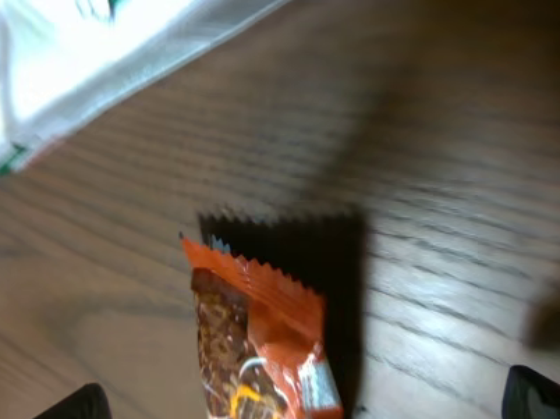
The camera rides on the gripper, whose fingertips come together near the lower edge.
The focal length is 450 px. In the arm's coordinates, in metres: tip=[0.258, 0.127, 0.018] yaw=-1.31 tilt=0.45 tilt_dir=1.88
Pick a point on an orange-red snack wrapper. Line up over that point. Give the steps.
Orange-red snack wrapper: pixel (269, 391)
Spot straight below the gripper: (332, 356)
Offset right in the picture ≈ -0.015 m
Offset up in the picture ≈ -0.014 m
Picture right, in the arm's axes = (cos(yaw), sin(yaw)) = (cos(-1.31), sin(-1.31)) = (0.258, -0.966)
Picture up, in the arm's axes = (-sin(yaw), cos(yaw)) = (0.966, 0.258)
Move = offset right × picture right + offset up × picture up = -0.015 × (0.258, -0.966) + (-0.014) × (0.966, 0.258) = (-0.017, 0.011) m
Target = tip + move = (0.258, 0.127) + (-0.017, 0.011) = (0.241, 0.138) m
Length of the move = √((-0.017)² + 0.011²) = 0.02025 m
Lined up before moving (within 0.02 m)? 0.02025 ≥ 0.02, so no
